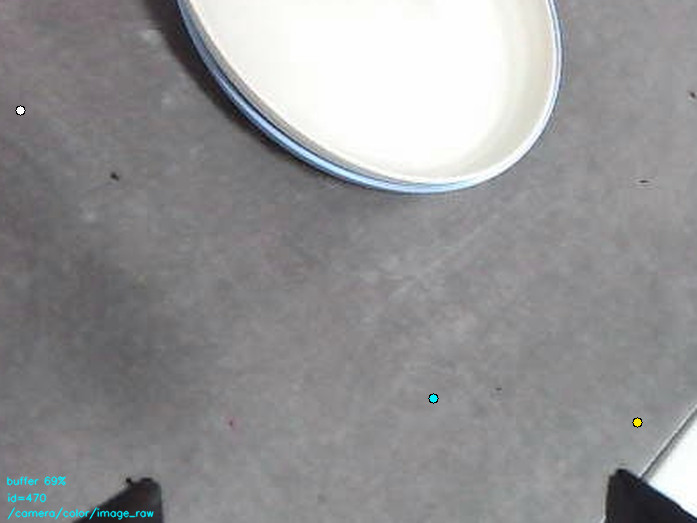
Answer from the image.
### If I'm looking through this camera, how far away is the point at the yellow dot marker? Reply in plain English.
I'd estimate 15.4 inches.

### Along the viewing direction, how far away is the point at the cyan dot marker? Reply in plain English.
Around 13.9 inches.

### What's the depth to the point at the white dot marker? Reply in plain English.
The depth is 12.8 inches.

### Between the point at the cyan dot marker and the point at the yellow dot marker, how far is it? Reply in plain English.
Roughly 4.5 inches in a straight line.

